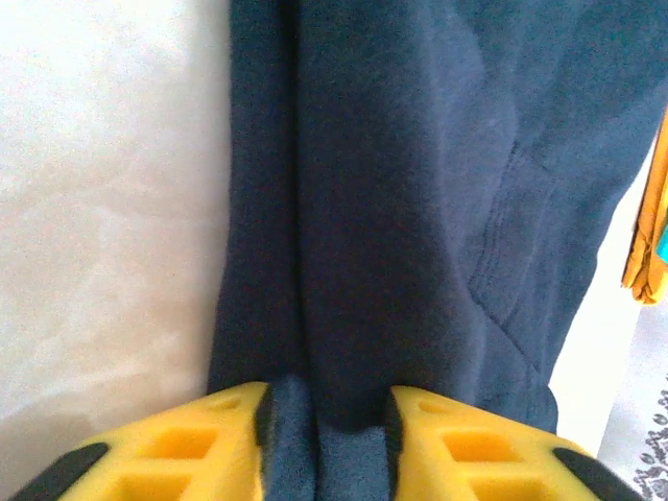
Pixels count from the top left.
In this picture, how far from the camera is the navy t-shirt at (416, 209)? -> 9.1 centimetres
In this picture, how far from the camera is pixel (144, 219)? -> 7.2 centimetres
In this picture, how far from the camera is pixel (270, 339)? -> 9.3 centimetres
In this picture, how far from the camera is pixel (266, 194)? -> 8.6 centimetres
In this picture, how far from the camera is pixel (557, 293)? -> 21.9 centimetres
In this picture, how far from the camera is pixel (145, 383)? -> 7.9 centimetres
